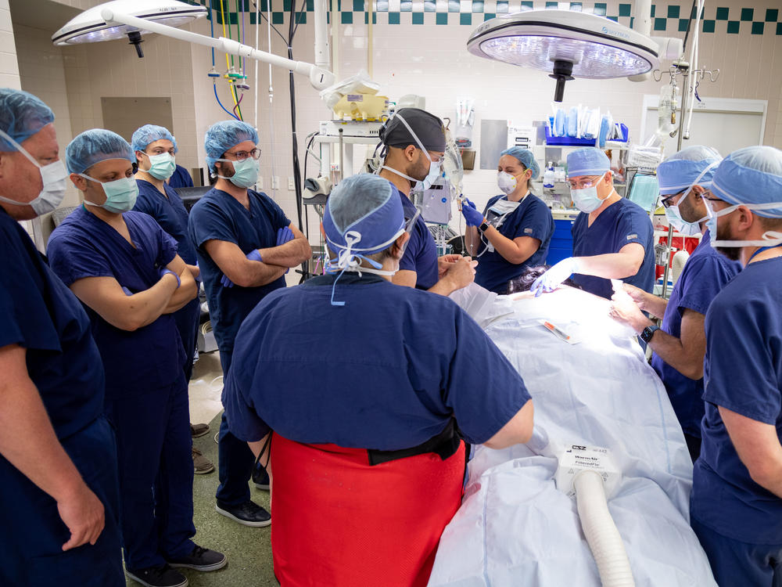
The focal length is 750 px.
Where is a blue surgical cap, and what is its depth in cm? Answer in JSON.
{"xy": [364, 214], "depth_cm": 187.1}
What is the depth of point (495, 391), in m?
1.803
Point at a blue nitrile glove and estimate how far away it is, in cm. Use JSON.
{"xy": [554, 276], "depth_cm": 303.5}
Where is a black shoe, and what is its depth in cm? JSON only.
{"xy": [200, 559], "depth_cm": 276.2}
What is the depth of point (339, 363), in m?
1.805
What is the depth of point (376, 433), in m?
1.818
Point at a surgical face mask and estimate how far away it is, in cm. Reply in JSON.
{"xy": [116, 194], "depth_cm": 241.6}
